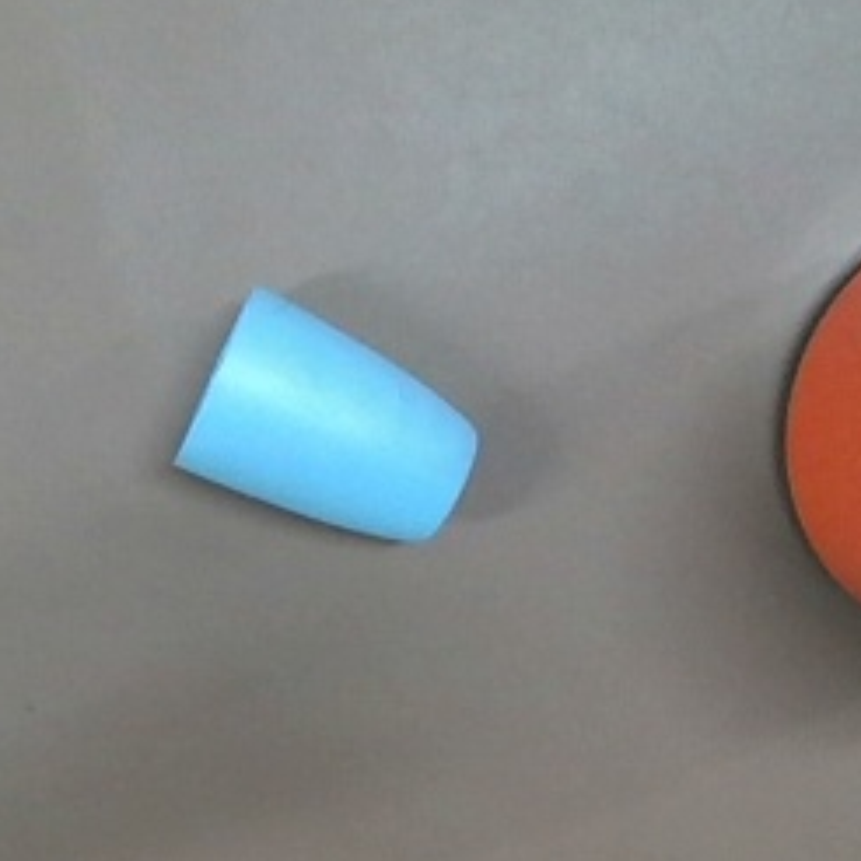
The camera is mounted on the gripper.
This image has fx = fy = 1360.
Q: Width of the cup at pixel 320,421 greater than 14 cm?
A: nope
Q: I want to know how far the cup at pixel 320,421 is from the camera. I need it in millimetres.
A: ~513 mm
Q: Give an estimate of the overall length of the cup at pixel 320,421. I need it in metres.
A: ~0.107 m
